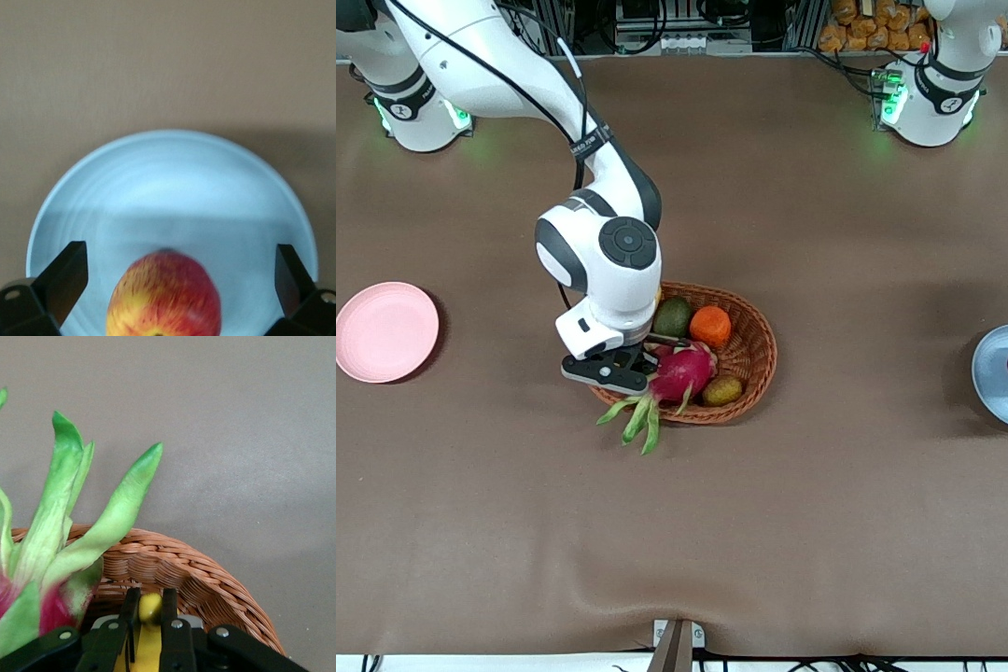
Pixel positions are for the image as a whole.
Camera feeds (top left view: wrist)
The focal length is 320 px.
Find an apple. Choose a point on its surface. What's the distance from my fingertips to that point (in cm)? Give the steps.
Where the fingertips would meet: at (181, 262), depth: about 16.4 cm
Apple: at (164, 293), depth: about 18.6 cm
Ahead = object depth - fingertip depth = 18.6 - 16.4 = 2.2 cm
Right of the fingertips: about -1.1 cm
Down from the fingertips: about 2.7 cm
Distance = sqrt(ahead^2 + right^2 + down^2) = sqrt(2.2^2 + (-1.1)^2 + 2.7^2) = 3.7 cm
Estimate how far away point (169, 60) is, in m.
0.237
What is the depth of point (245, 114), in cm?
23.9
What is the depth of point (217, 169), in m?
0.230
